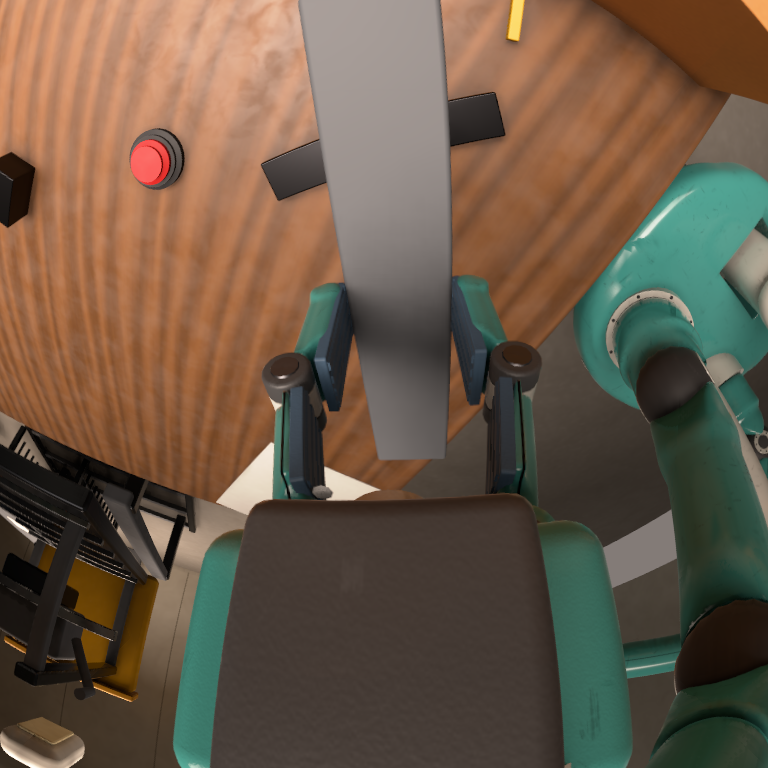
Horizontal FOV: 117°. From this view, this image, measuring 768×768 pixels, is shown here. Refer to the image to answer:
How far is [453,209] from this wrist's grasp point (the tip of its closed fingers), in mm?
323

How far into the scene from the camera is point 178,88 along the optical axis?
0.281 meters

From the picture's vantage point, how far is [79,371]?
2.017 ft

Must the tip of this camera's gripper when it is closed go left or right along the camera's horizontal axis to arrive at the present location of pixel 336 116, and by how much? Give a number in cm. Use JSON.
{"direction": "left", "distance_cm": 2.0}

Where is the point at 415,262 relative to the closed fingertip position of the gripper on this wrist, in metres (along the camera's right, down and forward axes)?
(0.005, -0.022, -0.007)

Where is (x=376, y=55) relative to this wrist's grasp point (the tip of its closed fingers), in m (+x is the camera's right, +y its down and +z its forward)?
(-0.008, -0.071, -0.057)

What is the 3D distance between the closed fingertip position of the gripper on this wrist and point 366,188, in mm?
50

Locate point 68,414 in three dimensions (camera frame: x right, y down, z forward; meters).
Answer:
(-0.820, 0.079, 0.733)

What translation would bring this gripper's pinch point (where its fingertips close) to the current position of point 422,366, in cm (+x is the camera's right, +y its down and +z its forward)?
(1.1, 1.3, 2.8)

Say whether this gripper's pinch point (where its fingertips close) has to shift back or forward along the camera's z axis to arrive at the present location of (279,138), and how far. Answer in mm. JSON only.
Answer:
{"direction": "forward", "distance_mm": 203}

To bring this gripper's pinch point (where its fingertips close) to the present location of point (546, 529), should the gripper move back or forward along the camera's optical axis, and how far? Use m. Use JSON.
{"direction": "back", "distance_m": 0.081}

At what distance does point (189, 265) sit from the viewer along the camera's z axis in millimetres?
452

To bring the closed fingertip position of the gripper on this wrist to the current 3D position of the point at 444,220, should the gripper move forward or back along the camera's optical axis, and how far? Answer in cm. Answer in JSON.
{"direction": "back", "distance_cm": 2.0}

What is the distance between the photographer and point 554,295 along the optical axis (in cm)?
46.6

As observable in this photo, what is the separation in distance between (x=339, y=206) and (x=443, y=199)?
0.034m

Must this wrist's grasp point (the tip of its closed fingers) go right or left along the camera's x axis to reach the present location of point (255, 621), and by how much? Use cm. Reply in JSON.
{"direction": "left", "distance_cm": 1.8}

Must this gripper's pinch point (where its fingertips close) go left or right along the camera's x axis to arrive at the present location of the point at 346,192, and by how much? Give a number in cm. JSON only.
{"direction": "left", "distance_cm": 1.8}

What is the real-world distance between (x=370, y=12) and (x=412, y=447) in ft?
0.645

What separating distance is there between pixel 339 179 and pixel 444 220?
0.037 m

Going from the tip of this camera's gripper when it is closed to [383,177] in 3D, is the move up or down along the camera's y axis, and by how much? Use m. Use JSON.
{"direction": "up", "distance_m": 0.044}
